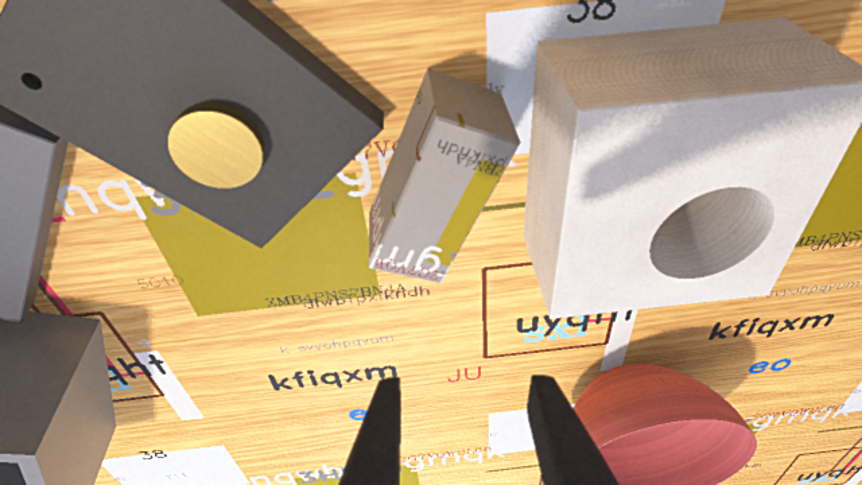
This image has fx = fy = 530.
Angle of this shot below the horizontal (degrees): 48°
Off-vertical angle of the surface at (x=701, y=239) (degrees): 0°
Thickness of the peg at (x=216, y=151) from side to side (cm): 2.8 cm
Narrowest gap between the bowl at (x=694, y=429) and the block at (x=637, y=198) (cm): 8.0 cm
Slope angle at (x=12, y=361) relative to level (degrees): 90°
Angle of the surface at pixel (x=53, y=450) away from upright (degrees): 0°
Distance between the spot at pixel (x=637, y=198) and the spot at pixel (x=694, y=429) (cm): 21.8 cm
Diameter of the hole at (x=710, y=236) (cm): 4.0 cm
